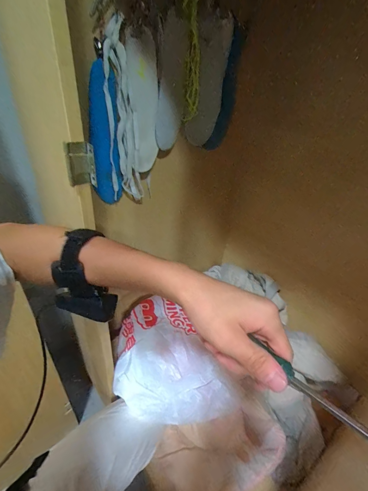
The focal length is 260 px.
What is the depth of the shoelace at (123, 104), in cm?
51.7
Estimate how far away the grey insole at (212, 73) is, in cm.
61.7
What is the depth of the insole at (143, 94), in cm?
53.2
